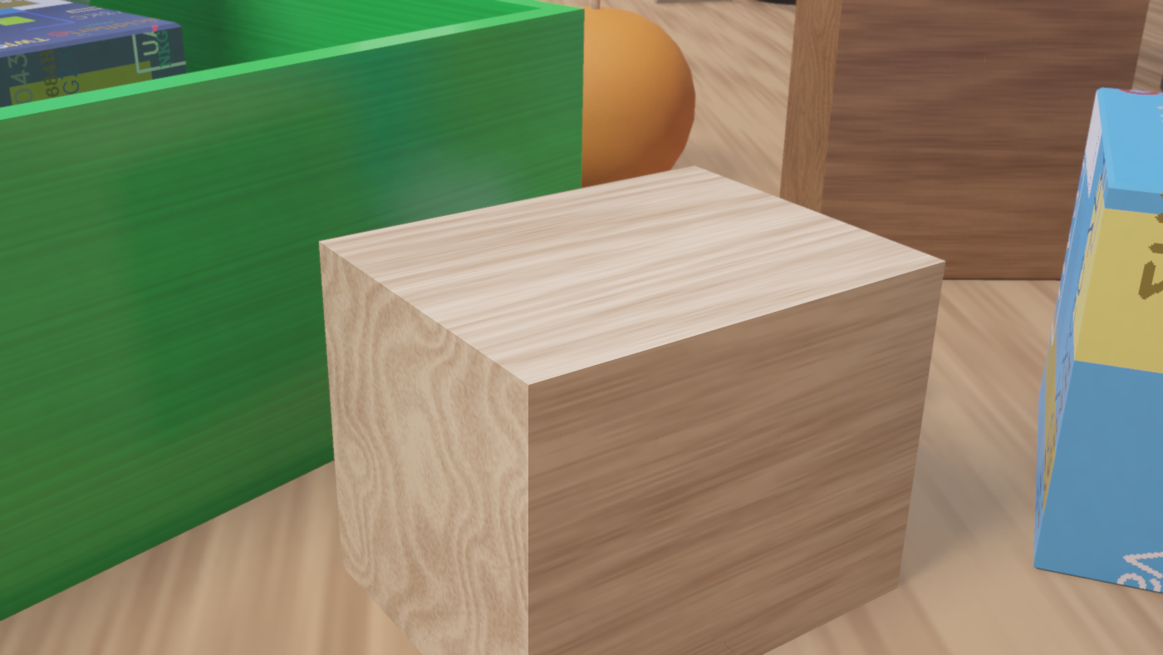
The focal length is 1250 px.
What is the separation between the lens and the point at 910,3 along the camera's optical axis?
0.294m

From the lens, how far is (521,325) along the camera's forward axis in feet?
0.508

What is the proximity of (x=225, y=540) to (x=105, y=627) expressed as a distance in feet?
0.087

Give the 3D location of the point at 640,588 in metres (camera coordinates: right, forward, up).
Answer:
(0.008, 0.163, -0.034)

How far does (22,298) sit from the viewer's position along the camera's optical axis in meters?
0.177

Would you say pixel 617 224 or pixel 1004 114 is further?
pixel 1004 114

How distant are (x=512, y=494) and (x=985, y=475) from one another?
0.393ft

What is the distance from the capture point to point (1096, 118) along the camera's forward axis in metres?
0.223

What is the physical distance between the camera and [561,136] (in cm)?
26.0

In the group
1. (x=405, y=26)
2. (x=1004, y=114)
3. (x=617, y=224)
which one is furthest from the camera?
(x=1004, y=114)

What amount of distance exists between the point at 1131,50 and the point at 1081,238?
0.109 m

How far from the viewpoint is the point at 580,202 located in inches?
7.84

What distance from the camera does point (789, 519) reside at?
17.7 centimetres

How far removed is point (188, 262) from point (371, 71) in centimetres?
4.6

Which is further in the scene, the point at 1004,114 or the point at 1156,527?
the point at 1004,114

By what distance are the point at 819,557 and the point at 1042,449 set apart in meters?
0.064

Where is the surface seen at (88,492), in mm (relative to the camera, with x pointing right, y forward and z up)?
(-77, 195, -26)

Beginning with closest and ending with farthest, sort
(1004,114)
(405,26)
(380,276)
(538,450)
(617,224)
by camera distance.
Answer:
1. (538,450)
2. (380,276)
3. (617,224)
4. (405,26)
5. (1004,114)

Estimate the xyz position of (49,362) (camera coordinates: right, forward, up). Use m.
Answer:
(-0.078, 0.183, -0.005)

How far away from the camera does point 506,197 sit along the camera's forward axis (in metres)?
0.252

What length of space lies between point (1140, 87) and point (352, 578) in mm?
454

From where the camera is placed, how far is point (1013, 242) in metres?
0.319

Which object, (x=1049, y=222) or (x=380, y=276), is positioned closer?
(x=380, y=276)
